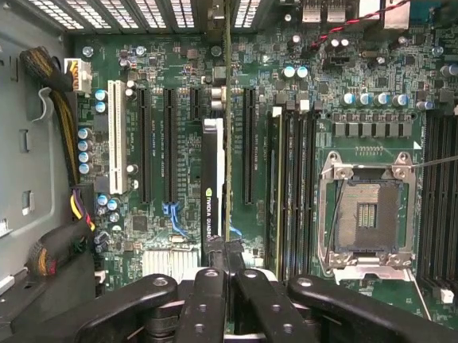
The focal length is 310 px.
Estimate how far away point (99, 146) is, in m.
0.248
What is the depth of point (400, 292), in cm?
25.5
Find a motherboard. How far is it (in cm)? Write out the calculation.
Pixel: (335, 120)
Endpoints: (82, 175), (455, 175)
Apparent span = 455 − 82 = 373 px
Actual span ≈ 29.6 cm
Distance = focal length × actual span / apparent span = 310 × 29.6 / 373 = 24.6 cm
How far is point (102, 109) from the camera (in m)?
0.239
